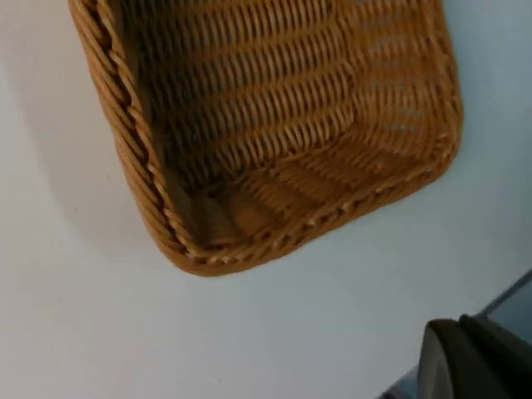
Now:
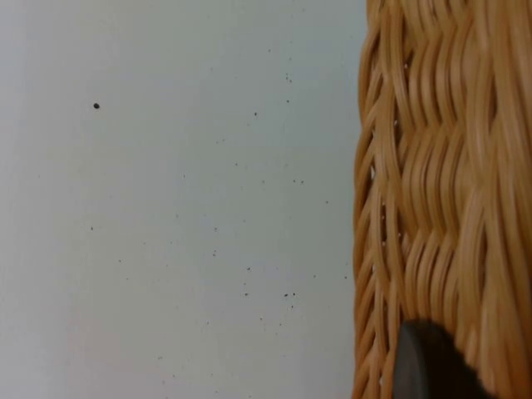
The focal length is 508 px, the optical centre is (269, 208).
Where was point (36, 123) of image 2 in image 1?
out of view
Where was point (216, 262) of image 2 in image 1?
out of view
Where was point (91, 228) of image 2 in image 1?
out of view
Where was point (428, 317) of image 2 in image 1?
moved
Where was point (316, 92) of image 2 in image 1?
out of view
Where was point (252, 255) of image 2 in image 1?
out of view
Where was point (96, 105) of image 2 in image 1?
out of view
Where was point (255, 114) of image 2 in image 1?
out of view
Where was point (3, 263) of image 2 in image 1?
out of view
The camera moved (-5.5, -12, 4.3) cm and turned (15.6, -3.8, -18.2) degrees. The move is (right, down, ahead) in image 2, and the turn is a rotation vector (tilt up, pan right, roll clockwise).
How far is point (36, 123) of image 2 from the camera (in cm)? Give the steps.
In image 1: out of view, so can't triangulate
Estimated depth ≈ 21.0 cm
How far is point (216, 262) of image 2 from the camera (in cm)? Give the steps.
In image 1: out of view, so can't triangulate
Estimated depth ≈ 23.9 cm
